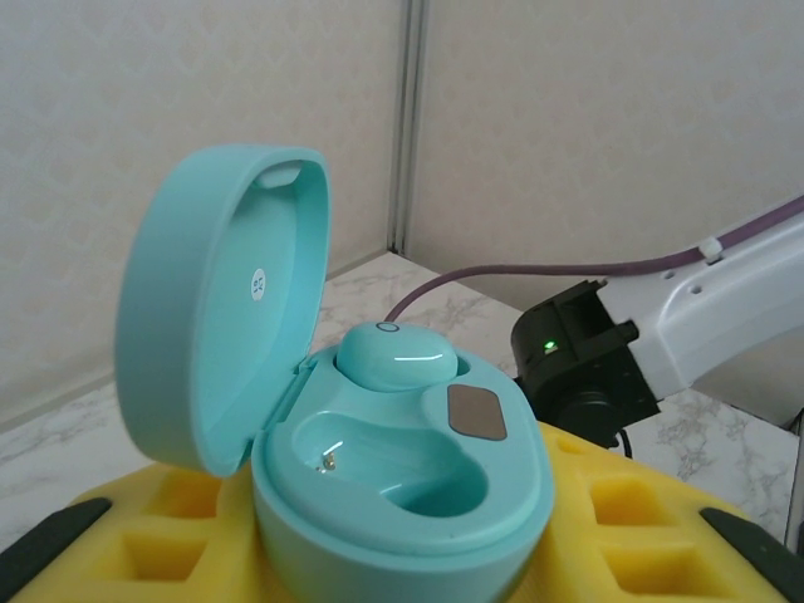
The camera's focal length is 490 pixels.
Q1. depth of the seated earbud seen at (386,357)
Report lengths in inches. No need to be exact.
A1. ~3 inches

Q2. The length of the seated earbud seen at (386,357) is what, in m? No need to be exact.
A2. ~0.02 meters

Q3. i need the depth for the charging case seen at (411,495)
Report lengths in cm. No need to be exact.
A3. ~6 centimeters

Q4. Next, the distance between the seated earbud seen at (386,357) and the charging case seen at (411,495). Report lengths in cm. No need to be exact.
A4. ~2 centimeters

